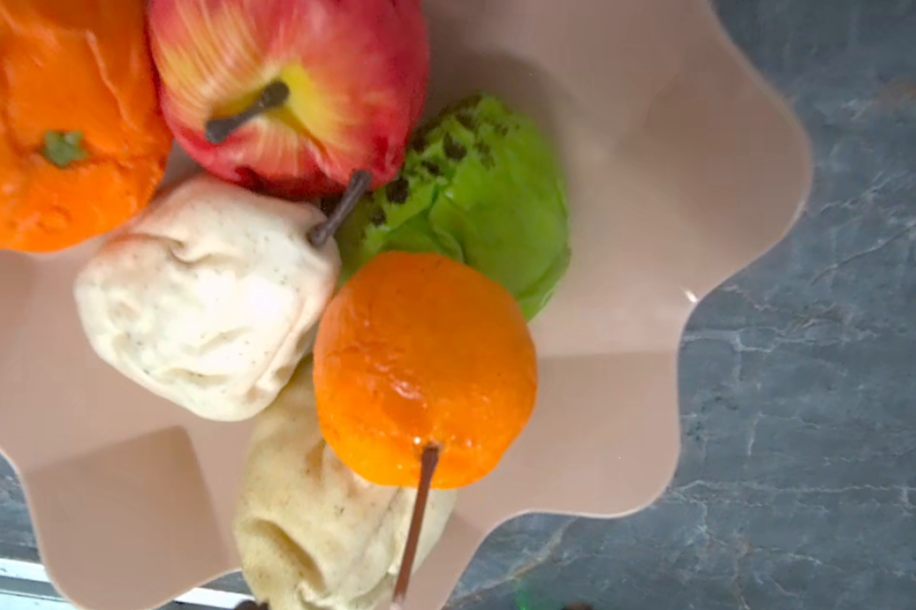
Q: Suppose two grippers wait at opposite side edges of the image. Which one, right or left, has the longer reach to the red apple?
A: right
Q: Which side of the orange at (427, 350) would I tap, right or left as seen in the image, to move it farther from the red apple?
A: left
Q: If the robot must leave behind whichever item appears nearer the bottom of the photo, which of the red apple or the orange at (427, 350) does it take?
A: the red apple
